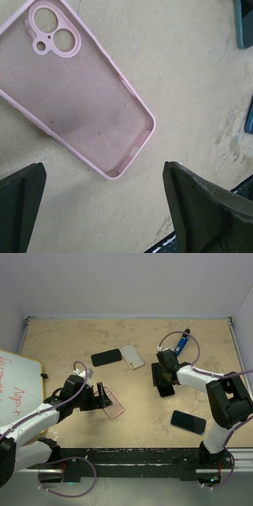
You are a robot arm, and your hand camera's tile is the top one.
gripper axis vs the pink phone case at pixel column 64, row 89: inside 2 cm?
no
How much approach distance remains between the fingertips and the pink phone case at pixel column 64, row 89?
6.0 cm
